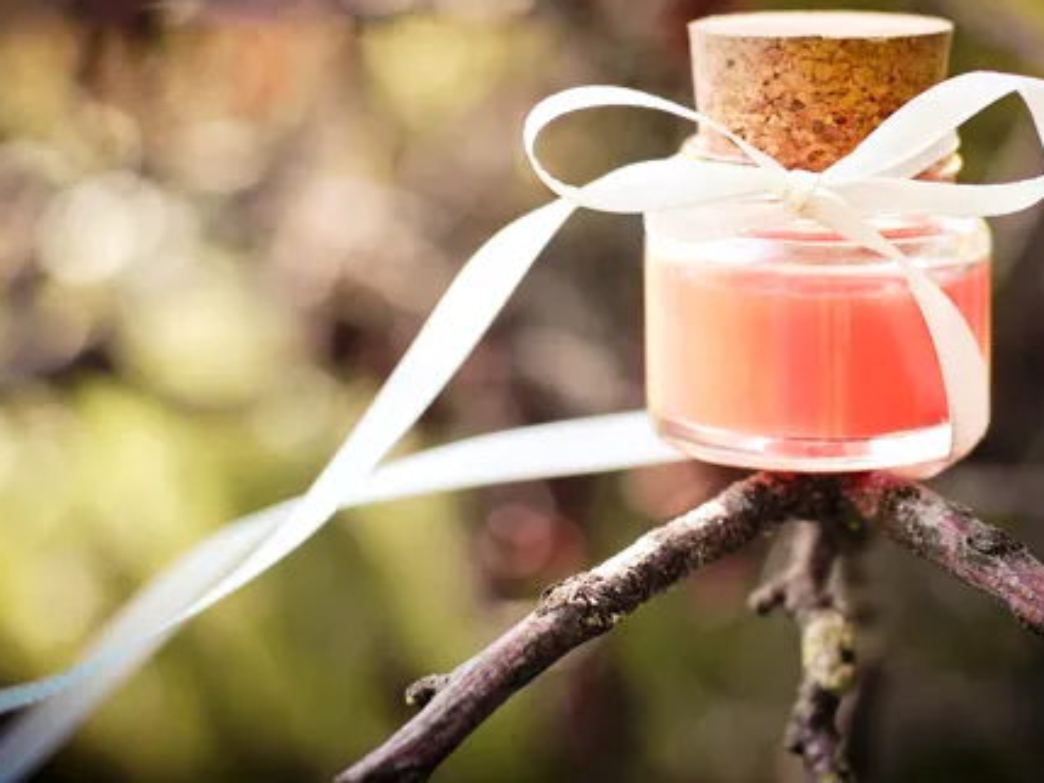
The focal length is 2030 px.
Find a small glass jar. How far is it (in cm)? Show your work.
Location: (804, 341)
Edges: (648, 353), (989, 329)
Size in the image = √((989 − 648)² + (353 − 329)²) = 342 px
Real size ≈ 4.1 cm
Depth = focal length × real size / size in the image = 2030 × 4.1 / 342 = 24.3 cm
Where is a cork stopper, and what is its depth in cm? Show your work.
Location: (809, 79)
Edges: (694, 98), (947, 54)
Size in the image = √((947 − 694)² + (98 − 54)²) = 257 px
Real size ≈ 3.0 cm
Depth = focal length × real size / size in the image = 2030 × 3.0 / 257 = 23.7 cm
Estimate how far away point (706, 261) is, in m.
0.244
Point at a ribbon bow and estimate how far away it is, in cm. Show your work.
Location: (850, 198)
Edges: (524, 139), (1035, 203)
Size in the image = √((1035 − 524)² + (203 − 139)²) = 515 px
Real size ≈ 5.9 cm
Depth = focal length × real size / size in the image = 2030 × 5.9 / 515 = 23.3 cm
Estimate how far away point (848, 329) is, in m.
0.239
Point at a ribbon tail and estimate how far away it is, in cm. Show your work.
Location: (943, 336)
Edges: (828, 193), (981, 436)
Size in the image = √((981 − 828)² + (436 − 193)²) = 287 px
Real size ≈ 3.4 cm
Depth = focal length × real size / size in the image = 2030 × 3.4 / 287 = 24.0 cm
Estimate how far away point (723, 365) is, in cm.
24.3
